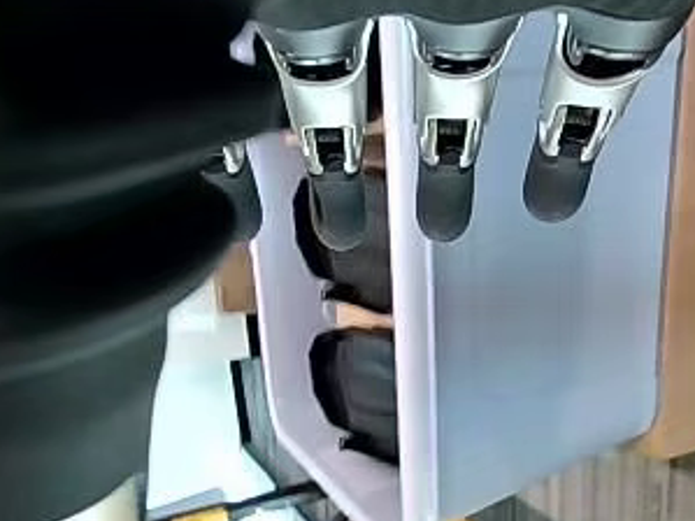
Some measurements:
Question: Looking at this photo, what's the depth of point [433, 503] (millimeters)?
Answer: 503 mm

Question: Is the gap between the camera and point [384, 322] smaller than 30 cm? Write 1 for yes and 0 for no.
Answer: 0

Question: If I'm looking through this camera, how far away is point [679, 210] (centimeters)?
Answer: 54.0 cm

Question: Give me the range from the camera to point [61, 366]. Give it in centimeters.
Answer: 7.8 cm

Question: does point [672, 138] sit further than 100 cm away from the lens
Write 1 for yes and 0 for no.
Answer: 0

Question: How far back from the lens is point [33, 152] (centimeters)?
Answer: 6.9 cm

